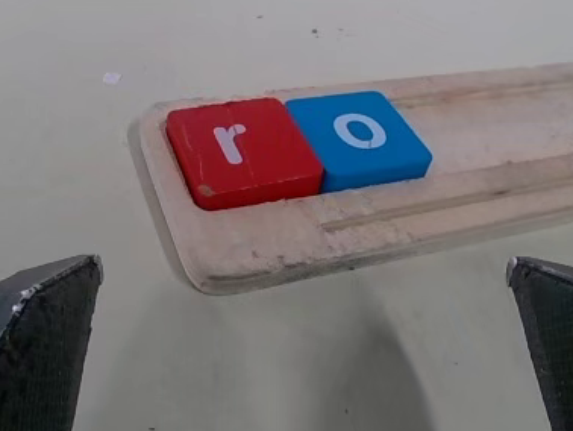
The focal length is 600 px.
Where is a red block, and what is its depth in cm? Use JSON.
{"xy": [243, 152], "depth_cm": 14.2}
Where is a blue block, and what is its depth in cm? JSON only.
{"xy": [364, 144], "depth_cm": 15.1}
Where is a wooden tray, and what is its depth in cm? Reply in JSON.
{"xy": [549, 144], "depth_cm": 17.4}
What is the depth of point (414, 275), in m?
0.132
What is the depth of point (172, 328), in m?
0.115
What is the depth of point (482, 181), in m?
0.157
